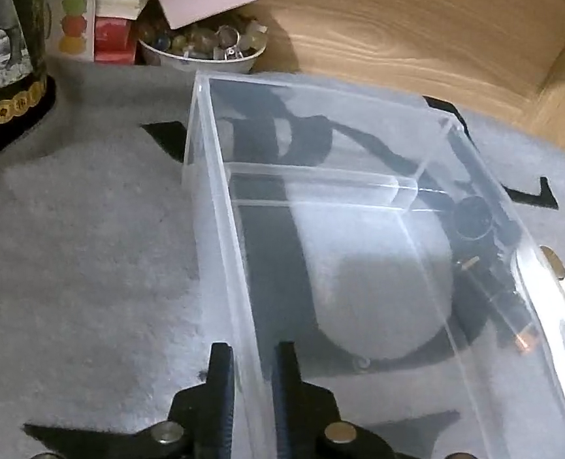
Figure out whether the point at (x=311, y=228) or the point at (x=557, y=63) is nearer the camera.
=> The nearer one is the point at (x=311, y=228).
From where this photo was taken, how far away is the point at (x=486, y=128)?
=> The camera is 41.4 cm from the point at (x=486, y=128).
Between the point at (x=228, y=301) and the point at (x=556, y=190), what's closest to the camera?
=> The point at (x=228, y=301).
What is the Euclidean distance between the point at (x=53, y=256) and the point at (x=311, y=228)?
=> About 14.7 cm.
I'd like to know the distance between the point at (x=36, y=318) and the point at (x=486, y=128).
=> Roughly 46.3 cm.
